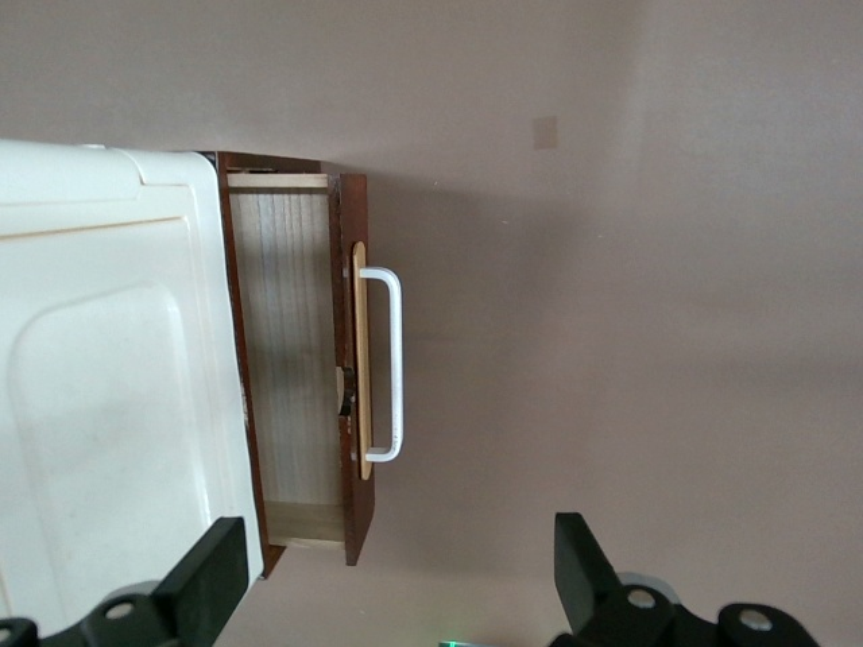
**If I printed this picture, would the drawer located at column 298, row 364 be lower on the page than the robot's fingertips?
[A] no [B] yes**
[A]

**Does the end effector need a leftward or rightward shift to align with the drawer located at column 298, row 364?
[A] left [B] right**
[A]

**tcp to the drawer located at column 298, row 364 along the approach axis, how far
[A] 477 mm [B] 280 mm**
[B]

